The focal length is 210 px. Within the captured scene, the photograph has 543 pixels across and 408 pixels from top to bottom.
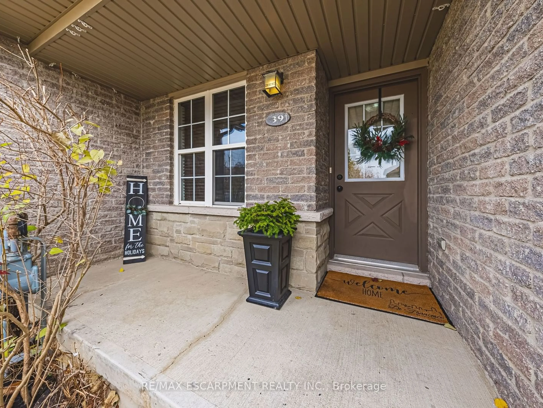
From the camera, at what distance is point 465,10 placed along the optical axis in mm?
1622

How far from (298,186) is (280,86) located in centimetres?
120

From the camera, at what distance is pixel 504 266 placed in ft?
3.96

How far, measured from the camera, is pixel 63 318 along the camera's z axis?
166cm

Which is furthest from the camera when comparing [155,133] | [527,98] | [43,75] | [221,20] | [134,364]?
[155,133]

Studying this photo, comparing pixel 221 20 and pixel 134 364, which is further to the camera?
pixel 221 20

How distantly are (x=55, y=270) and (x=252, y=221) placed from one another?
2760mm

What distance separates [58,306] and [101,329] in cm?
43

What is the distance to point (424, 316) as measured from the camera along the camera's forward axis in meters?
1.89

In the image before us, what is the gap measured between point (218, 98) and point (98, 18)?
147cm

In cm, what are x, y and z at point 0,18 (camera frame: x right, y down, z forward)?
(-264, -180, 196)

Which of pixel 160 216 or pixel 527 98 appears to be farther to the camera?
pixel 160 216

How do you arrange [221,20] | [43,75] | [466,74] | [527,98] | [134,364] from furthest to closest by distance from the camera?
[43,75], [221,20], [466,74], [134,364], [527,98]

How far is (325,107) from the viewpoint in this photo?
275cm

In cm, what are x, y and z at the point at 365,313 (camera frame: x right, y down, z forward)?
(84, 99, 195)

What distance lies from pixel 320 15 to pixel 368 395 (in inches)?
112

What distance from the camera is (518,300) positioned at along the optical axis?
1.11 meters

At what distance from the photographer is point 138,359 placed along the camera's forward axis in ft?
4.38

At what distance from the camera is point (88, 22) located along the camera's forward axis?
199 cm

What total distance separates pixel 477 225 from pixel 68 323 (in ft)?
10.3

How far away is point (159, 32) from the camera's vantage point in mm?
2130

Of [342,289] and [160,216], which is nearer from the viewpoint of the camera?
[342,289]

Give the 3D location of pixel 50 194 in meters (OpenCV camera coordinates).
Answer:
(-2.92, -0.13, 2.68)
